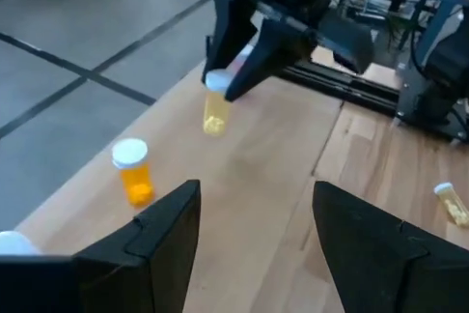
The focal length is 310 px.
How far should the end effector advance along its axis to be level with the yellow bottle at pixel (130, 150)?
13 centimeters.
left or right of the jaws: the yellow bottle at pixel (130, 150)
Left.
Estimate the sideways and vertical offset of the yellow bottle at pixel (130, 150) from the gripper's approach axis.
Left: 9 centimeters, down: 3 centimeters.
